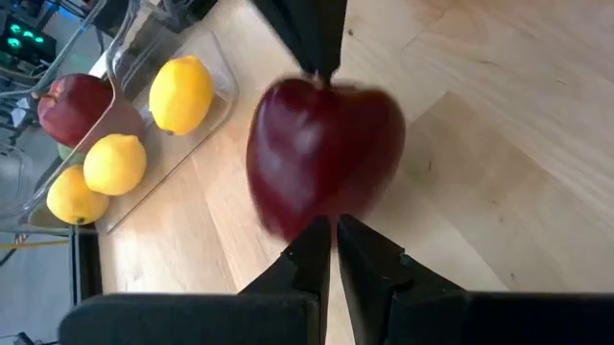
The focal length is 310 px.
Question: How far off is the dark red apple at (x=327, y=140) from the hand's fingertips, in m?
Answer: Roughly 0.033 m.

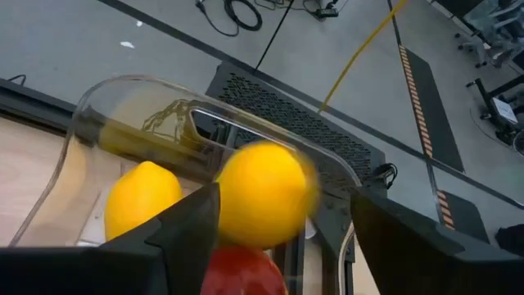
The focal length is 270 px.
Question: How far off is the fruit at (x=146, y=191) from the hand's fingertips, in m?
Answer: Roughly 0.104 m.

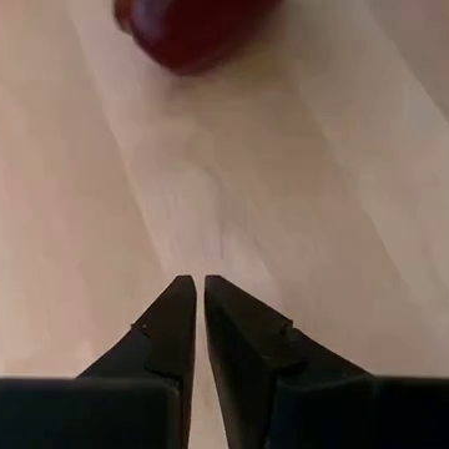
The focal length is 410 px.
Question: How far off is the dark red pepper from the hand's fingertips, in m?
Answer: Roughly 0.125 m.

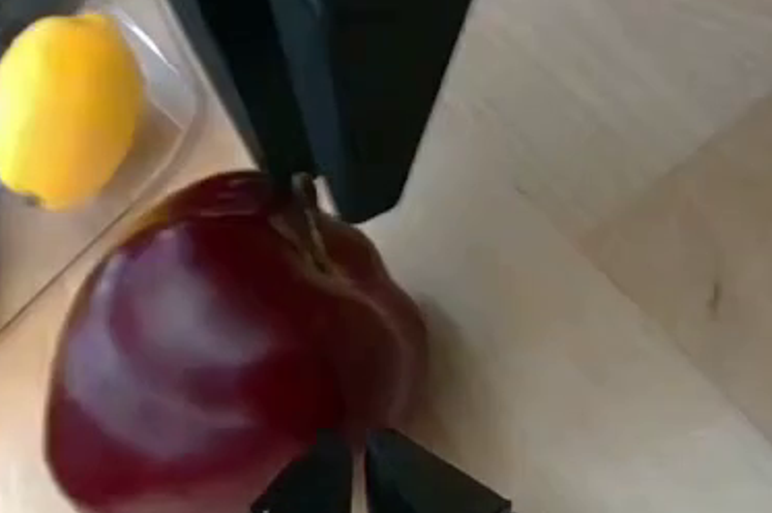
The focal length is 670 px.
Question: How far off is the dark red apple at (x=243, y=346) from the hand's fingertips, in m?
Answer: Roughly 0.028 m.

